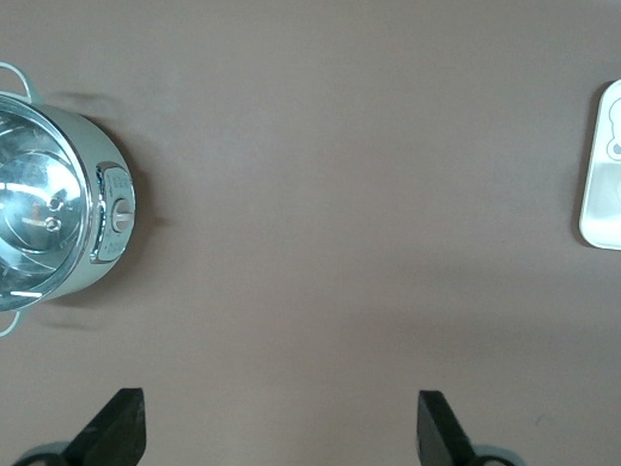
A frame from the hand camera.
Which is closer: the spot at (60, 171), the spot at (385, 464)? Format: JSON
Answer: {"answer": "spot at (60, 171)"}
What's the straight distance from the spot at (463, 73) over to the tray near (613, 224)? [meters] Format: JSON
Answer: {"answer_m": 0.282}
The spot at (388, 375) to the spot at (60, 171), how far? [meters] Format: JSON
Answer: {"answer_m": 0.504}
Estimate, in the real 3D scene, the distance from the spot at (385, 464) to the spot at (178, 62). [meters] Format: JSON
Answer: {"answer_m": 0.630}
